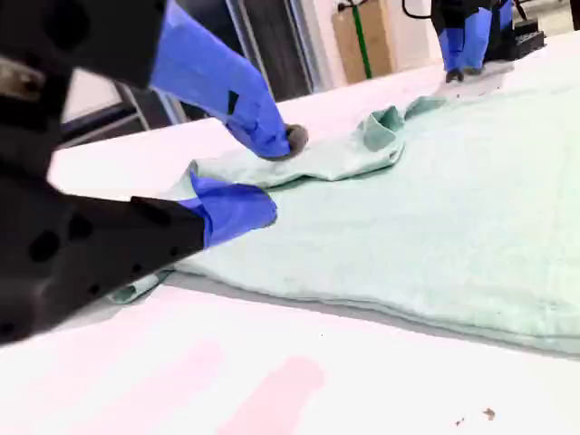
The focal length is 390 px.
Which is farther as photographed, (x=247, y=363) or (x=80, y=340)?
(x=80, y=340)

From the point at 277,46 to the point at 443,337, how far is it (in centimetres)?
205.2

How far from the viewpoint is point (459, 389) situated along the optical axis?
0.103 m

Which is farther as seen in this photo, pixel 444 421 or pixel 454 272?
pixel 454 272

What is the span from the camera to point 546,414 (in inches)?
3.62

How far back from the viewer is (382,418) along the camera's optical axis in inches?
4.03

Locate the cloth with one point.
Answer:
(435,208)

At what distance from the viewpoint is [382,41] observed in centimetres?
187.8

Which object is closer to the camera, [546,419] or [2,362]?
[546,419]

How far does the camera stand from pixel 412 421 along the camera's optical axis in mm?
99

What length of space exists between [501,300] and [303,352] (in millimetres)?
66

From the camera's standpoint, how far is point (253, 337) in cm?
14.5

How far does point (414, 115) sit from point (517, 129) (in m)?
0.092

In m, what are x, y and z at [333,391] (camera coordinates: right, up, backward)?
(0.007, -0.058, -0.114)

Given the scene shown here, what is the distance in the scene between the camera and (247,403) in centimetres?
11.9

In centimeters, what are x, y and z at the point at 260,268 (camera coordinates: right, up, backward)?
(-2.2, -2.9, -17.5)

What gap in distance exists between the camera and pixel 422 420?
9.9cm

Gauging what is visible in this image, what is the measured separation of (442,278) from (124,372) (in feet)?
0.404
